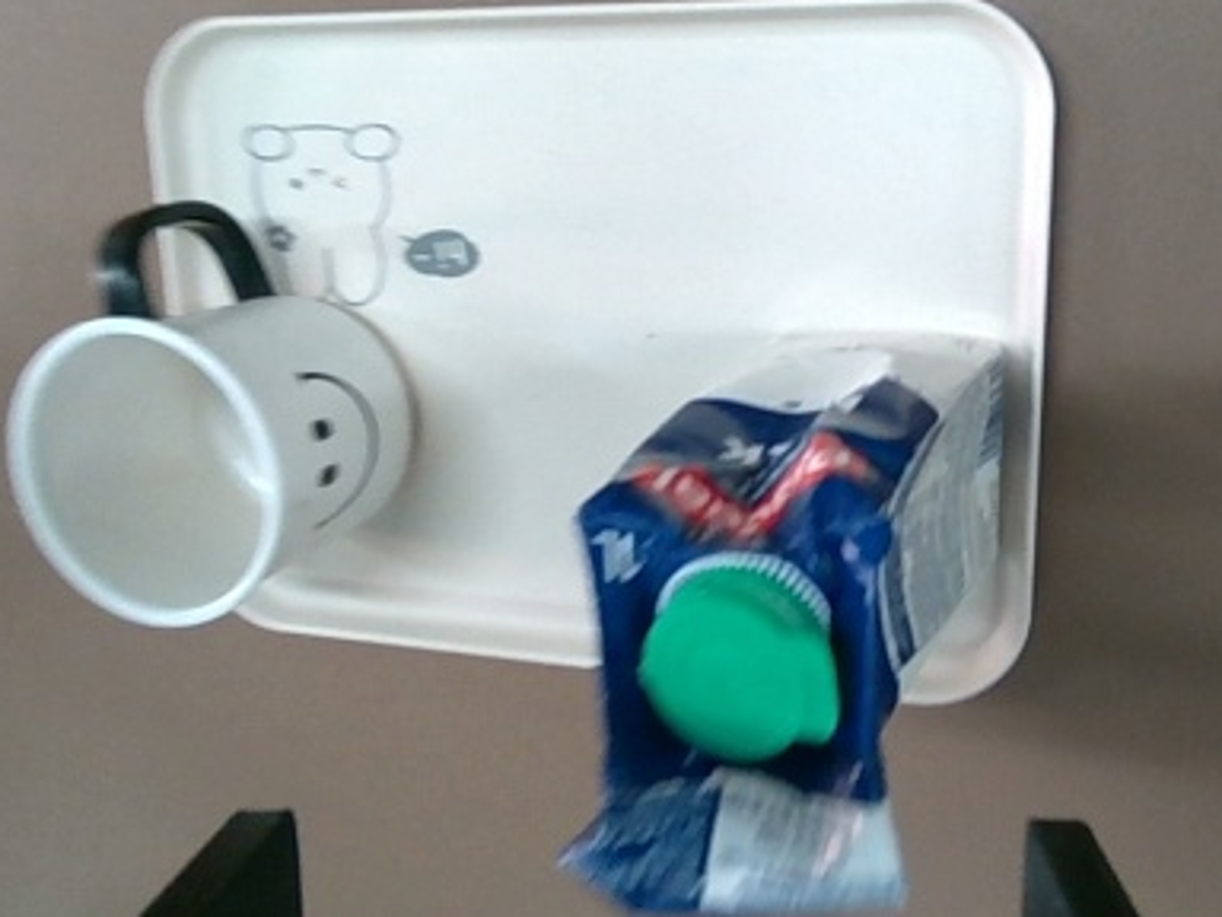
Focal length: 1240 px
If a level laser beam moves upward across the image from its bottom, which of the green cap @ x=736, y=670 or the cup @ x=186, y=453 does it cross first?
The green cap
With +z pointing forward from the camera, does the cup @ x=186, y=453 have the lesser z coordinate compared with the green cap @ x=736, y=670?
No
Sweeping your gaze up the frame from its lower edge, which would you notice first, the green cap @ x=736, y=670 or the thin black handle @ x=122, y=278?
The green cap
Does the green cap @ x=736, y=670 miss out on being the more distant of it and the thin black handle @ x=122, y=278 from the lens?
Yes
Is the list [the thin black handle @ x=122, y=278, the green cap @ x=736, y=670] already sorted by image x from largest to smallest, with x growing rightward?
No
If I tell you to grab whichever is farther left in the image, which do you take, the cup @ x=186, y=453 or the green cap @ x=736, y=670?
The cup
